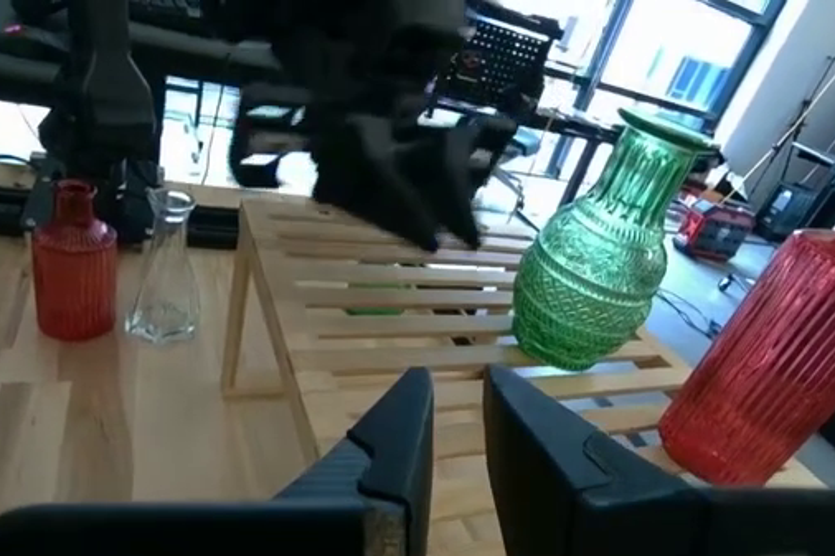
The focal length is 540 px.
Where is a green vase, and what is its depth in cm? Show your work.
Pixel: (593, 261)
Opposite edges: (552, 364), (655, 118)
Span in pixels = sqrt((655 - 552)^2 + (364 - 118)^2) = 267 px
Real span ≈ 13.3 cm
Distance from the camera = focal length * real span / span in pixels = 540 * 13.3 / 267 = 26.9 cm
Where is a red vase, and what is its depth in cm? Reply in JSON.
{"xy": [832, 306], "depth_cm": 20.3}
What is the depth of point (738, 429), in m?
0.232
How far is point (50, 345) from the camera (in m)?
0.431
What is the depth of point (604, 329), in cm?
27.7
